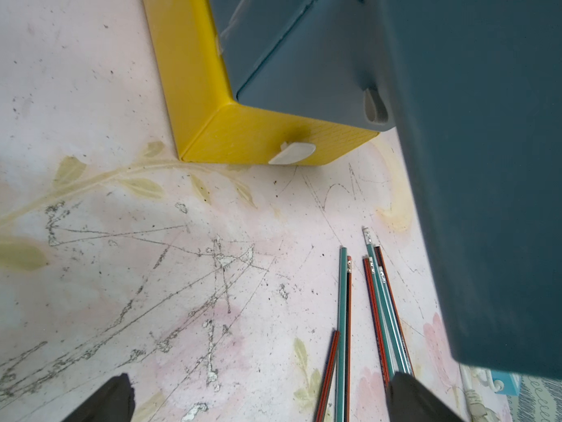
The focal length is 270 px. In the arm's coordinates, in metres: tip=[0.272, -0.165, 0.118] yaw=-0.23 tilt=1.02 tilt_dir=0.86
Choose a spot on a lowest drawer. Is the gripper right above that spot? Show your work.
Lowest drawer: pixel (214, 125)
Where the gripper would land: (163, 377)
Error right in the picture ≈ -0.007 m, after correcting for the viewing angle (in raw pixels, the point is right of the landing spot)
Error up in the picture ≈ 0.135 m
Picture right, in the arm's axes = (cos(yaw), sin(yaw)) = (cos(-0.23), sin(-0.23)) = (0.974, -0.228)
Picture up, in the arm's axes = (-sin(yaw), cos(yaw)) = (0.228, 0.974)
Move = error right * picture right + error up * picture up = -0.007 * (0.974, -0.228) + 0.135 * (0.228, 0.974) = (0.024, 0.133) m
Goal = tip + move = (0.272, -0.165) + (0.024, 0.133) = (0.296, -0.032) m
Length of the move = sqrt(0.024^2 + 0.133^2) = 0.135 m
Lined up (within 0.02 m)? 0.135 >= 0.02, so no
